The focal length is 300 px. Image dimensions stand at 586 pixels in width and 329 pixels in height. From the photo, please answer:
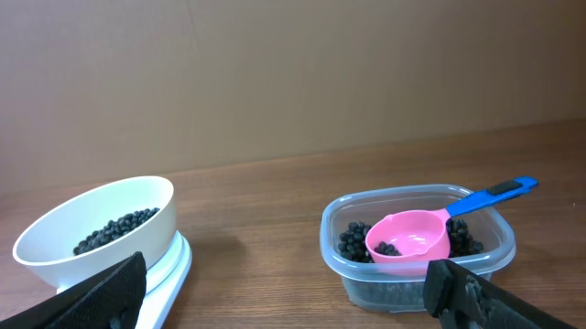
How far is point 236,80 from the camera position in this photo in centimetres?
58.4

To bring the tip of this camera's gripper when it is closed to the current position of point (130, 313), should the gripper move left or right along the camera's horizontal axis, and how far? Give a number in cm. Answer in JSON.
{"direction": "left", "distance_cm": 4.6}

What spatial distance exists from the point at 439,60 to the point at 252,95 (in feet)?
1.17

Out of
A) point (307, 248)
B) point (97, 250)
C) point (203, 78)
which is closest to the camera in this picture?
point (97, 250)

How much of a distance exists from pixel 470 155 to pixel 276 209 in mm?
345

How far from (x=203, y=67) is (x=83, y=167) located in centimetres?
39.8

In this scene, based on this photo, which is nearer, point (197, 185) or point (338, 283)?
point (338, 283)

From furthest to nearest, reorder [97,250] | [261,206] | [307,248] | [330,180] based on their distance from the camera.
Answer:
[330,180] > [261,206] > [307,248] > [97,250]

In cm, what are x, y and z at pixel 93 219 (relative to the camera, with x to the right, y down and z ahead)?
(-26.5, 7.6, 39.8)

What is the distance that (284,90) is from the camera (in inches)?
23.03

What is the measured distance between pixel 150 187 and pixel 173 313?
0.559 ft

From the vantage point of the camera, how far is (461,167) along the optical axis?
480 millimetres

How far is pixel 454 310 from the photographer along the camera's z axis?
83 millimetres

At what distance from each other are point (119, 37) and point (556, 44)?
2.600 feet

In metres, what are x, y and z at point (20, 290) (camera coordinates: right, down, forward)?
(-0.367, 0.172, 0.401)

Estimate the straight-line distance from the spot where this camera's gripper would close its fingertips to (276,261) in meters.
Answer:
0.28

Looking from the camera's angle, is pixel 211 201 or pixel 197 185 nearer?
pixel 211 201

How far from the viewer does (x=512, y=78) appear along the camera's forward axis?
539 mm

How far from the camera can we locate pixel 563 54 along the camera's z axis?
1.689 feet

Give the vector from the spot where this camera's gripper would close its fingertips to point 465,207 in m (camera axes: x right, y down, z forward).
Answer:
(0.154, 0.004, 0.164)

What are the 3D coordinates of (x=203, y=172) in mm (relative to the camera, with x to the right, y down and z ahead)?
(-189, 19, 652)

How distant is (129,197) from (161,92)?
0.27m

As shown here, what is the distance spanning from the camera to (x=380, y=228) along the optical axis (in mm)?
299

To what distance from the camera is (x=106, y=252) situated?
0.28m

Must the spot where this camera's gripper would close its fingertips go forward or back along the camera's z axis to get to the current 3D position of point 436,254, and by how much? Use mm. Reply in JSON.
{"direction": "forward", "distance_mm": 148}

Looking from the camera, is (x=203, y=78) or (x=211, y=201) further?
(x=203, y=78)

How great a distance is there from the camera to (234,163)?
0.66 meters
